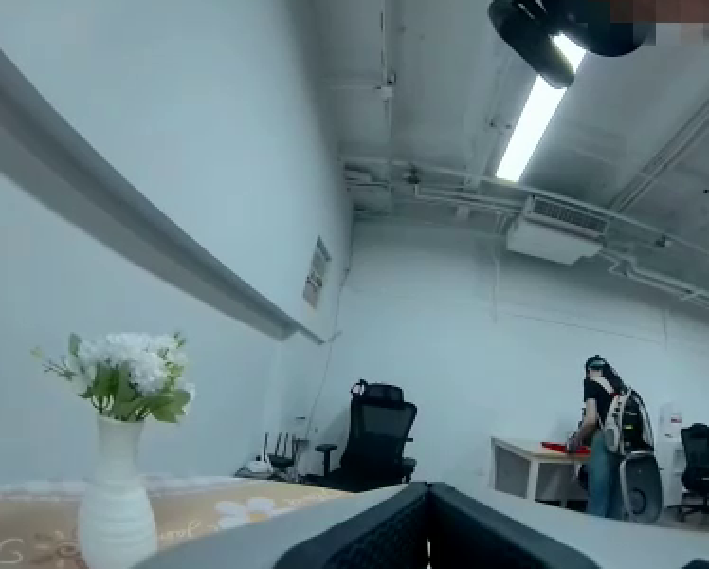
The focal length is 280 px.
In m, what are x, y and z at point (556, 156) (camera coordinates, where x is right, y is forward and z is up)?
(1.822, 2.250, 1.318)

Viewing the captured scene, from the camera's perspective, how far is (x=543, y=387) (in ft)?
8.125

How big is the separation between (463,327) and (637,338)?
2.374 metres

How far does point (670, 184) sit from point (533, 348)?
2.399 metres

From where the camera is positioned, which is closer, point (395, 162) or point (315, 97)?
point (315, 97)

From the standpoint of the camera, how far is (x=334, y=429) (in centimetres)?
267.5

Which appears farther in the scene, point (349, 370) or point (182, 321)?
point (349, 370)

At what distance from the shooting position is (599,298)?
270.8cm

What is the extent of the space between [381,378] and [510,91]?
2786 mm

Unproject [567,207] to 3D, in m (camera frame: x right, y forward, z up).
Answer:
(1.983, 2.281, 0.835)

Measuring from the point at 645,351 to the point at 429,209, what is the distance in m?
3.314

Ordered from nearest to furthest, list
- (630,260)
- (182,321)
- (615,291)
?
(182,321) < (630,260) < (615,291)

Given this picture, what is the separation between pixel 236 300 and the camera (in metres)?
1.737

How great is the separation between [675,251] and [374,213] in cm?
398.0

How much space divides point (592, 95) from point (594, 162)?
731 mm

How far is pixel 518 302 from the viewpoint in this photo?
9.401 feet

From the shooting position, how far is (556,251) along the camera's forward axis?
267.6cm

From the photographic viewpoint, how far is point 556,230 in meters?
2.430

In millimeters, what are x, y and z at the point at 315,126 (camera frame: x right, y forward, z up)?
(-309, 2050, 1144)

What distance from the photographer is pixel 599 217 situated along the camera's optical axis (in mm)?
2204

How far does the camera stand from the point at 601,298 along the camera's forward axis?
106.43 inches

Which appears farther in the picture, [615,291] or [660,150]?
[615,291]

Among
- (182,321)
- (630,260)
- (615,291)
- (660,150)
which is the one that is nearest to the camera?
(182,321)
